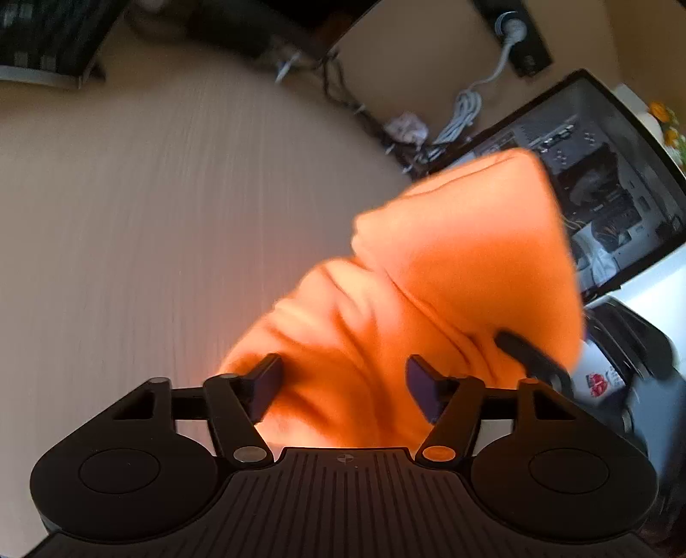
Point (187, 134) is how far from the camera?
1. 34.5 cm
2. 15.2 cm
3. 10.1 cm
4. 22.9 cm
4
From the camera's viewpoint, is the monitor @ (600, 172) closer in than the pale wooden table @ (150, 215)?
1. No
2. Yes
1
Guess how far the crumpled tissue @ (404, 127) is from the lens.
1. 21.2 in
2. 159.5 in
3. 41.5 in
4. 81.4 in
1
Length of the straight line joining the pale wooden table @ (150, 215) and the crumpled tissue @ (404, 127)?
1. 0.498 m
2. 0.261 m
1
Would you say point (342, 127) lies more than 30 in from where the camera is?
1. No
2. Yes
1
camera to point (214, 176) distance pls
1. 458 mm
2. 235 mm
2
